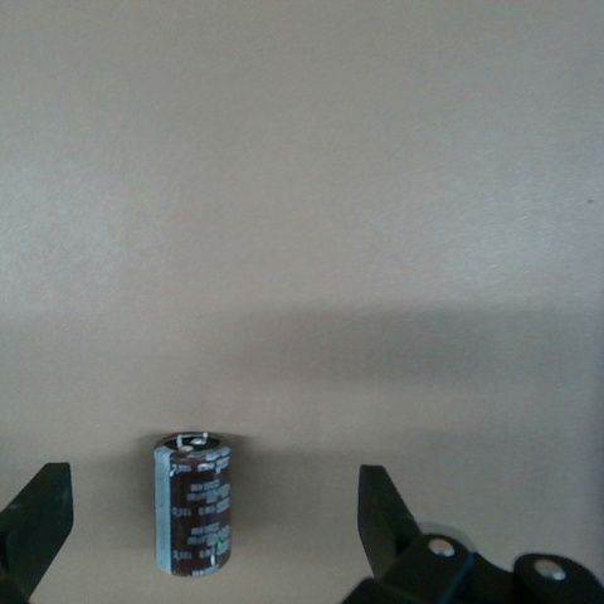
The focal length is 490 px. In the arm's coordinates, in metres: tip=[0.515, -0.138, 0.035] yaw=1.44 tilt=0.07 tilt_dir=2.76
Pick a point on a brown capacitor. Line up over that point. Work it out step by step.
Brown capacitor: at (191, 503)
Spot straight below the gripper: (216, 476)
Error right in the image ≈ -0.010 m
Error up in the image ≈ -0.009 m
Image right, in the arm's axes = (cos(yaw), sin(yaw)) = (cos(1.44), sin(1.44)) = (0.130, 0.991)
Image up, in the arm's axes = (-sin(yaw), cos(yaw)) = (-0.991, 0.130)
Move = error right × image right + error up × image up = -0.010 × (0.130, 0.991) + (-0.009) × (-0.991, 0.130) = (0.008, -0.011) m
Goal = tip + move = (0.515, -0.138) + (0.008, -0.011) = (0.523, -0.149) m
Distance to move = √(0.008² + (-0.011)²) = 0.014 m
Lined up before moving (within 0.02 m)? 0.014 < 0.02, so yes
